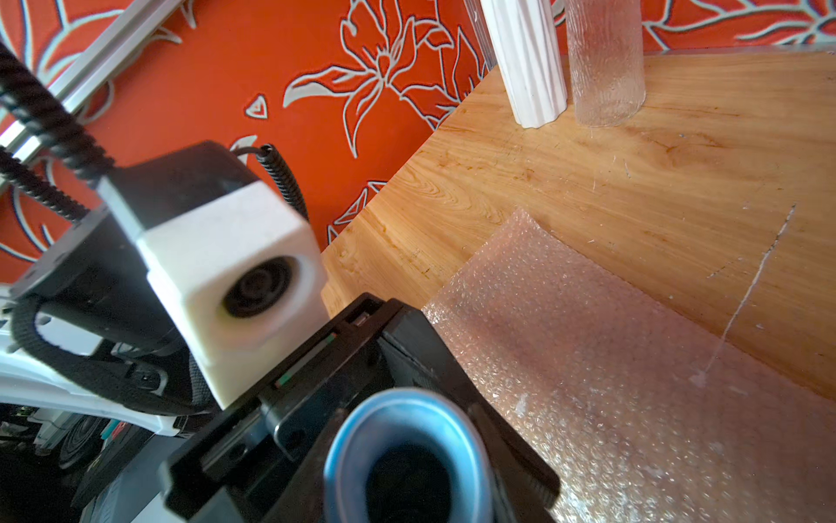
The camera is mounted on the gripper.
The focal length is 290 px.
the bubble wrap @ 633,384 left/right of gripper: Right
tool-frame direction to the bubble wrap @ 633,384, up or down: Down
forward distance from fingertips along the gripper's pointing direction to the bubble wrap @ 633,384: 0.119 m
